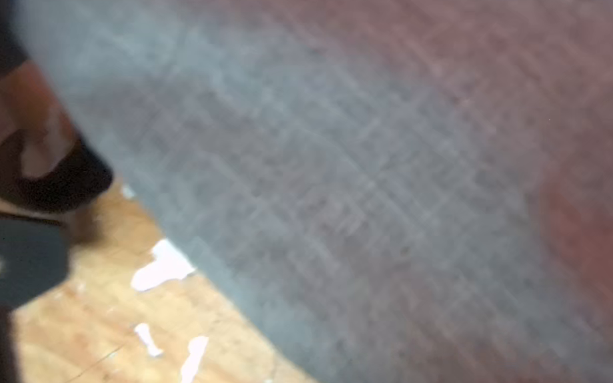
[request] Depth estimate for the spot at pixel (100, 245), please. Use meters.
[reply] 0.151 meters
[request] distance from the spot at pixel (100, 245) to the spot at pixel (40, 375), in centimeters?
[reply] 5.0 centimeters
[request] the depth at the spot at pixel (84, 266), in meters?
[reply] 0.155 meters
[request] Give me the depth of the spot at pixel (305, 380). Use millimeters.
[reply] 129 millimeters
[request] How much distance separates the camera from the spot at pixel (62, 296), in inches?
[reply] 6.3 inches
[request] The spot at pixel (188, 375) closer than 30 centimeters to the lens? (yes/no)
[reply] Yes
